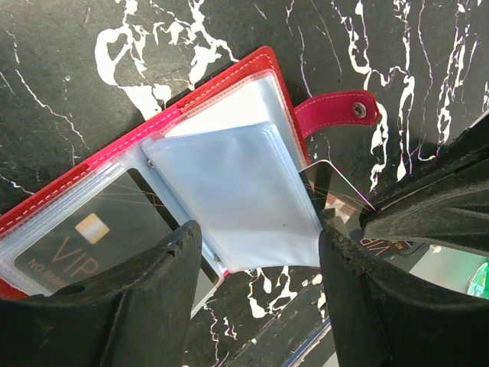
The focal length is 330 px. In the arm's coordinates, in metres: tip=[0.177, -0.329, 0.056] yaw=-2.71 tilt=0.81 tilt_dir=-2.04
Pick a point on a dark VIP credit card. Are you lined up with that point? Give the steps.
Dark VIP credit card: at (122, 222)
Where the gripper would land if lowered straight down: (258, 226)
Offset right in the picture ≈ -0.050 m
Offset up in the picture ≈ 0.008 m
Picture right, in the arm's axes = (cos(yaw), sin(yaw)) = (cos(-2.71), sin(-2.71)) = (-0.908, -0.418)
Picture up, in the arm's axes = (-sin(yaw), cos(yaw)) = (0.418, -0.908)
Move = offset right × picture right + offset up × picture up = -0.050 × (-0.908, -0.418) + 0.008 × (0.418, -0.908) = (0.049, 0.014) m
New position = tip + move = (0.177, -0.329) + (0.049, 0.014) = (0.226, -0.315) m
Distance to move = √(0.049² + 0.014²) = 0.051 m
Lined up (within 0.02 m)? 0.051 ≥ 0.02, so no
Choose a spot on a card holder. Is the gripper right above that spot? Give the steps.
Card holder: at (225, 168)
Where the gripper would land if lowered straight down: (258, 226)
Offset right in the picture ≈ -0.018 m
Offset up in the picture ≈ 0.031 m
Picture right, in the arm's axes = (cos(yaw), sin(yaw)) = (cos(-2.71), sin(-2.71)) = (-0.908, -0.418)
Picture up, in the arm's axes = (-sin(yaw), cos(yaw)) = (0.418, -0.908)
Move = offset right × picture right + offset up × picture up = -0.018 × (-0.908, -0.418) + 0.031 × (0.418, -0.908) = (0.029, -0.021) m
New position = tip + move = (0.177, -0.329) + (0.029, -0.021) = (0.206, -0.350) m
Distance to move = √(0.029² + (-0.021)²) = 0.036 m
Lined up (within 0.02 m)? 0.036 ≥ 0.02, so no
